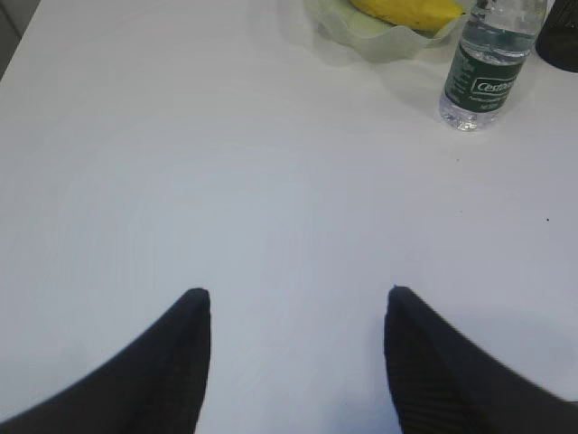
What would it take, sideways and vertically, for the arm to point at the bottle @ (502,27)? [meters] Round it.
right by 0.17, up by 0.07

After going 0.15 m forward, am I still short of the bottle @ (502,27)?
yes

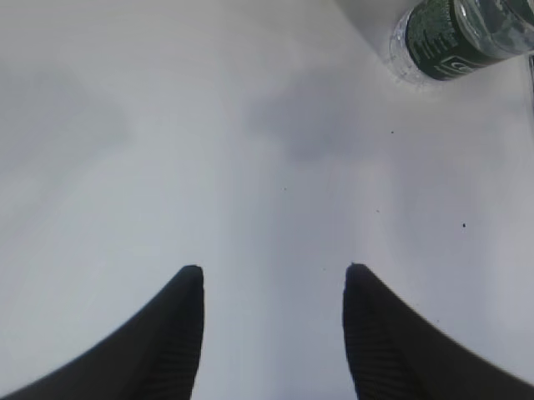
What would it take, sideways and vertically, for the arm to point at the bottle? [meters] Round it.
right by 0.10, up by 0.07

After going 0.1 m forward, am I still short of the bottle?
yes

